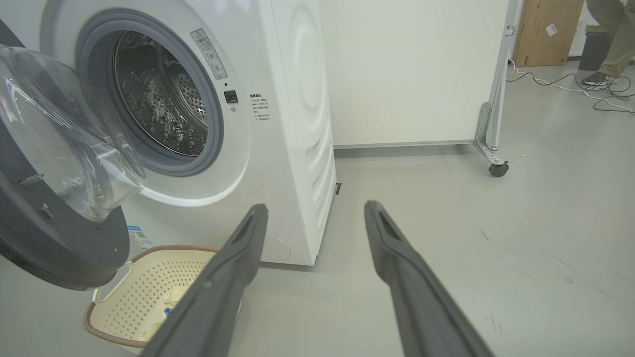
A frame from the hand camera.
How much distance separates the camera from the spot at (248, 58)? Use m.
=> The camera is 0.388m from the spot at (248, 58).
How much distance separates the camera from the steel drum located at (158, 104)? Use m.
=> The camera is 0.626m from the steel drum located at (158, 104).
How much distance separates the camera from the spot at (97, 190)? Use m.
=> The camera is 0.358m from the spot at (97, 190).
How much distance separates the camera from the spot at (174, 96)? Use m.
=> The camera is 0.651m from the spot at (174, 96).
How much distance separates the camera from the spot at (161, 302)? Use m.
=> The camera is 0.634m from the spot at (161, 302).
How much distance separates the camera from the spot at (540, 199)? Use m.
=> The camera is 0.780m from the spot at (540, 199).
